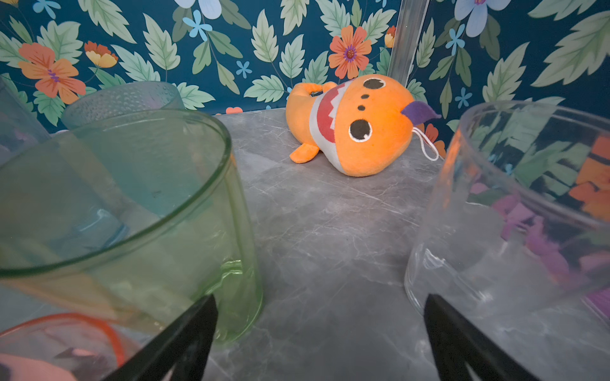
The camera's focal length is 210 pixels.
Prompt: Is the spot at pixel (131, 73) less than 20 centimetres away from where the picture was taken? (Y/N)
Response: N

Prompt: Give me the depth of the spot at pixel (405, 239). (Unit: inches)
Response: 8.6 inches

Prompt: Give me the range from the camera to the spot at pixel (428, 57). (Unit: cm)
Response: 38.2 centimetres

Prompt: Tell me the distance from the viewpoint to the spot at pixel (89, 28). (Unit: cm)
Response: 31.6 centimetres

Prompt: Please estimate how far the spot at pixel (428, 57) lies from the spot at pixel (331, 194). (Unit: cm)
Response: 31.2 centimetres

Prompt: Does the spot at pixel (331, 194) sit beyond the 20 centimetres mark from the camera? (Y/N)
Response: Y

